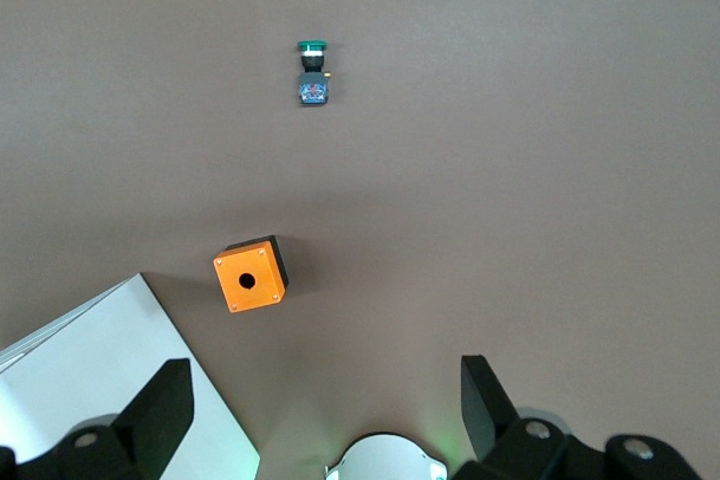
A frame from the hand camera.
Relative to where the hand is now, is the bolt seen at (636, 447) left or right?
right
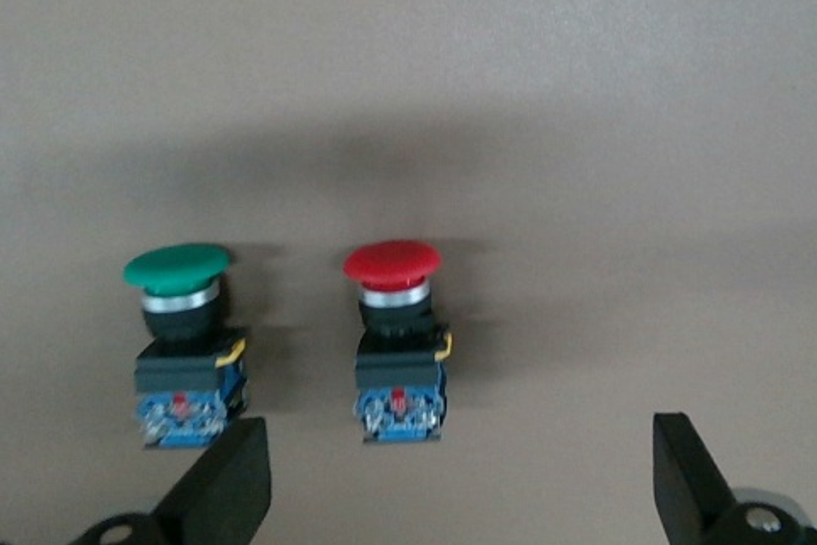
Relative to where the hand is now, is the red button seen at (389, 266) left or right?
left
